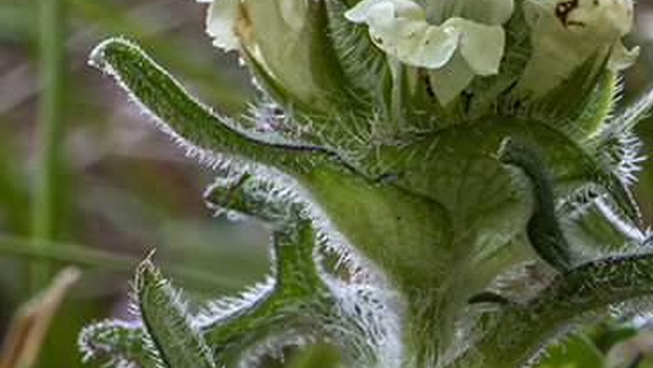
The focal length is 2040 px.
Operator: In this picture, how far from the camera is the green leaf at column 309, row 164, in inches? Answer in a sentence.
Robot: It's 4.2in away.
